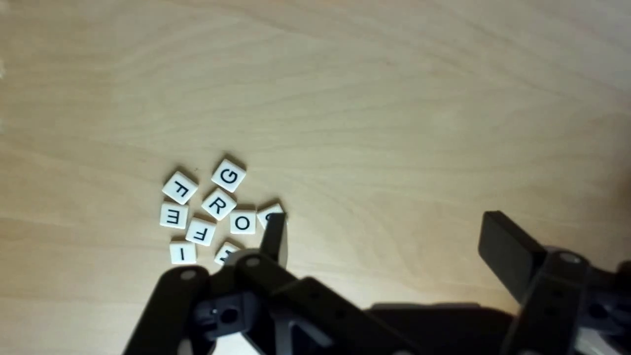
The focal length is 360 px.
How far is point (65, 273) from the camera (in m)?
0.283
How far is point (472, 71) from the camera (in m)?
0.251
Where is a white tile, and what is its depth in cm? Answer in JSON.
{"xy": [228, 175], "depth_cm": 25.9}
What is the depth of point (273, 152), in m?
0.260
